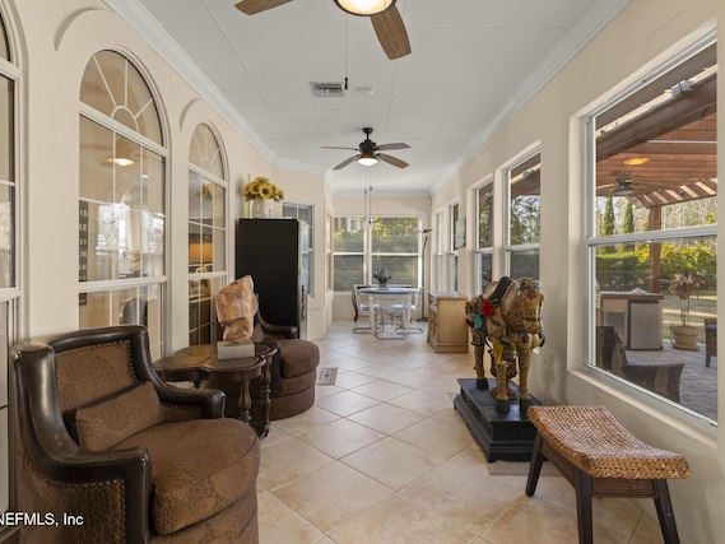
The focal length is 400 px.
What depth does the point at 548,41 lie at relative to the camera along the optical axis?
110 inches

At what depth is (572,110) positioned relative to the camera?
2.80 m

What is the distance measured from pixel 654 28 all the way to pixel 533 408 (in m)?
2.03

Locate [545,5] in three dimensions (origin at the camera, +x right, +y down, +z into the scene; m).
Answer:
(1.08, -1.57, 2.41)

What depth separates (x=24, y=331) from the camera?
5.60 feet

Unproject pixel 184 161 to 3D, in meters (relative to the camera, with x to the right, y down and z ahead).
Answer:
(-1.41, -0.87, 3.12)

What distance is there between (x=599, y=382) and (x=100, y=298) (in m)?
3.07

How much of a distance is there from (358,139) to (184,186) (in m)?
2.51

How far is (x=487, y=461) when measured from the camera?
258cm

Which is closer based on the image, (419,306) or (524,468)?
(524,468)

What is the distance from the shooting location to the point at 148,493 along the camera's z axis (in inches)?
53.9

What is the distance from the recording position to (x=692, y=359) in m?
1.96

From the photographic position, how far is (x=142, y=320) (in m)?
2.70

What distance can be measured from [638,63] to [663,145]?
457mm

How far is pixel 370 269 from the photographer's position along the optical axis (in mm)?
8673

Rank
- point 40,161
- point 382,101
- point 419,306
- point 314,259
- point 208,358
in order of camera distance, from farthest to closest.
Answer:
point 419,306, point 314,259, point 382,101, point 208,358, point 40,161

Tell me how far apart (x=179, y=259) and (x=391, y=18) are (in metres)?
2.26

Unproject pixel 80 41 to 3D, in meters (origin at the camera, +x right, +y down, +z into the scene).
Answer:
(-1.43, -1.17, 2.00)

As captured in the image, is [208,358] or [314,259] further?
[314,259]

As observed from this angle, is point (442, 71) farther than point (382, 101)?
No

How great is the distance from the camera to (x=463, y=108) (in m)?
4.04

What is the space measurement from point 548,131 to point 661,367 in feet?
6.13

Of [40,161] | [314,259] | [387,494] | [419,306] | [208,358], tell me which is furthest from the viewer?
[419,306]
